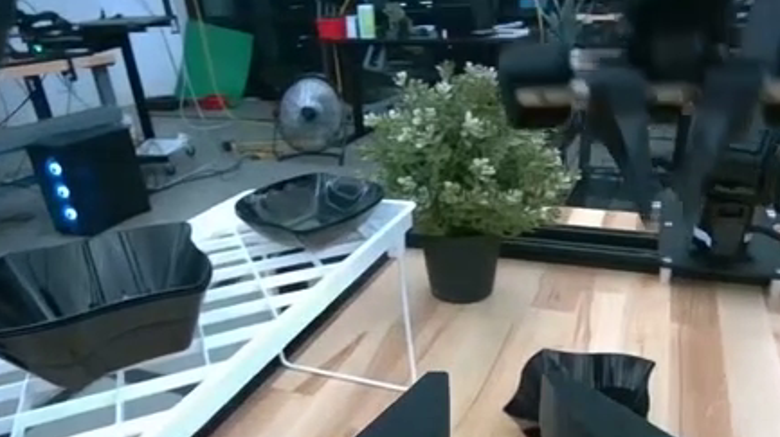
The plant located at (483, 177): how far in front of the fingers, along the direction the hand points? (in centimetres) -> About 39.4 cm
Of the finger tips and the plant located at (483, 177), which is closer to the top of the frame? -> The plant located at (483, 177)
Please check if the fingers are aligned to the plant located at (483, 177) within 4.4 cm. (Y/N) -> Y
